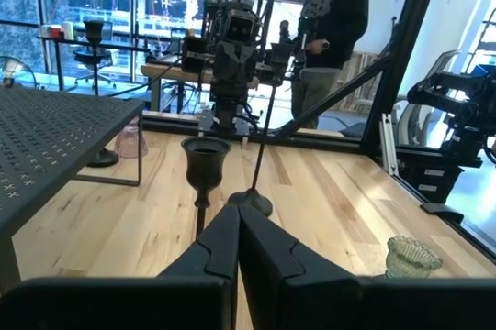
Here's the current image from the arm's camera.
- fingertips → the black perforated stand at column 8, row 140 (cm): 24.4
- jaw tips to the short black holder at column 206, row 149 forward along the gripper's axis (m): 0.101
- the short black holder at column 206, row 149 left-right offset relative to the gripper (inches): left: 0.6
